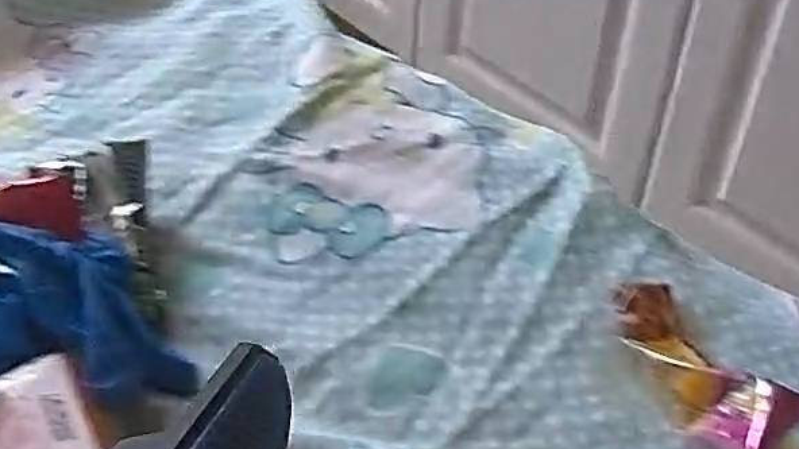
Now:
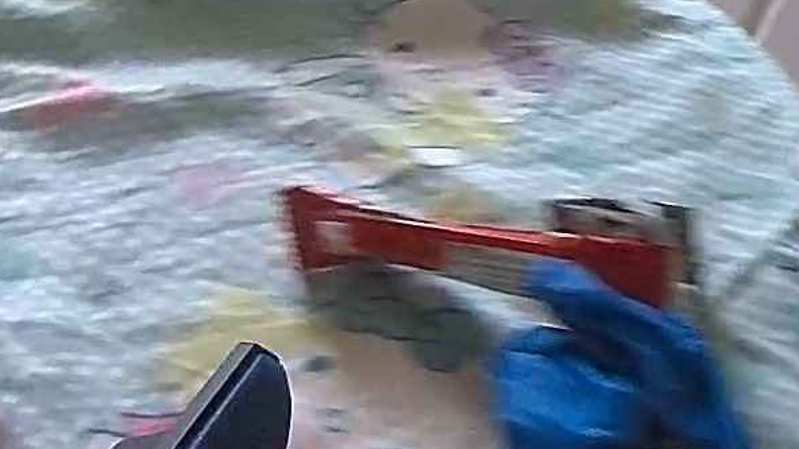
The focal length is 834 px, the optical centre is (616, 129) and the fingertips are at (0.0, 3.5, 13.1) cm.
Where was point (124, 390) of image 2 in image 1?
out of view
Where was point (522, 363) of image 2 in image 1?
out of view
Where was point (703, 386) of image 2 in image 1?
[77, 286]
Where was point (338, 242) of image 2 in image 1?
out of view
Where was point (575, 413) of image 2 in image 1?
out of view
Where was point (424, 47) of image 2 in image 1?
out of view
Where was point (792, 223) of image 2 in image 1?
[275, 128]
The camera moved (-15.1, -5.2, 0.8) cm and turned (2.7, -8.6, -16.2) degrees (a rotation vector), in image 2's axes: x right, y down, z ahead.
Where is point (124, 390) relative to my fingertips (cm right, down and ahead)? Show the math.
Same point in image 1: out of view, so can't triangulate
Estimated depth: about 18.3 cm
Right of the camera: about -12.9 cm
Down from the camera: about 6.8 cm
Offset = (right, down, depth) - fingertips = (-12.9, 6.8, 18.3) - (0.0, 3.5, 13.1) = (-12.9, 3.3, 5.2) cm
Between the fingers? no
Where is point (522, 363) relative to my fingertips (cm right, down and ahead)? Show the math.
Same point in image 1: out of view, so can't triangulate
Estimated depth: about 20.2 cm
Right of the camera: about -2.3 cm
Down from the camera: about 5.9 cm
Offset = (right, down, depth) - fingertips = (-2.3, 5.9, 20.2) - (0.0, 3.5, 13.1) = (-2.3, 2.4, 7.1) cm
Between the fingers? no
